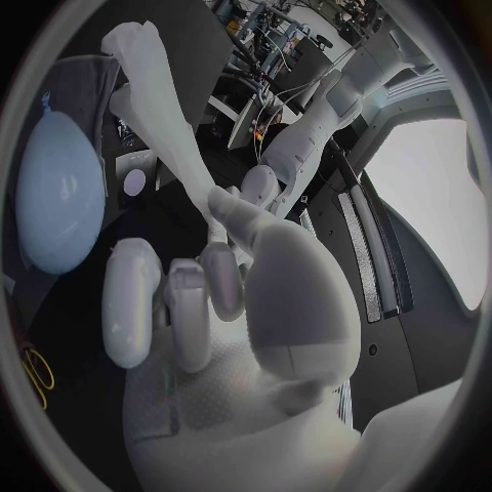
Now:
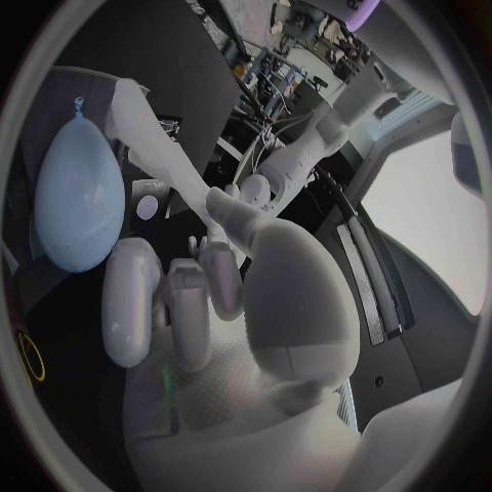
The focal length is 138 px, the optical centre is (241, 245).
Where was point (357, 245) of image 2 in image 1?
[358, 216]
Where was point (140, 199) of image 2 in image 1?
[126, 175]
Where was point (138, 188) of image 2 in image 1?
[123, 164]
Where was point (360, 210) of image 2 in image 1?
[363, 179]
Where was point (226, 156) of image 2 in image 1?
[220, 116]
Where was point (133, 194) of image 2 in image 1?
[118, 171]
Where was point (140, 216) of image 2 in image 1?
[128, 193]
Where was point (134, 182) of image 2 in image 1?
[118, 159]
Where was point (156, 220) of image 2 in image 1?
[145, 196]
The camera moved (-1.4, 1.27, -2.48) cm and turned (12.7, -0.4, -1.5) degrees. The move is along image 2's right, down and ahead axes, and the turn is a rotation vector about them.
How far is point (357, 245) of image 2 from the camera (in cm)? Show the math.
Same point in image 1: (358, 216)
Lens distortion: too large to triangulate
Depth by eye ≈ 38.3 cm
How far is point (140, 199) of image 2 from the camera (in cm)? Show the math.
Same point in image 1: (126, 175)
Lens distortion: too large to triangulate
Depth by eye ≈ 37.7 cm
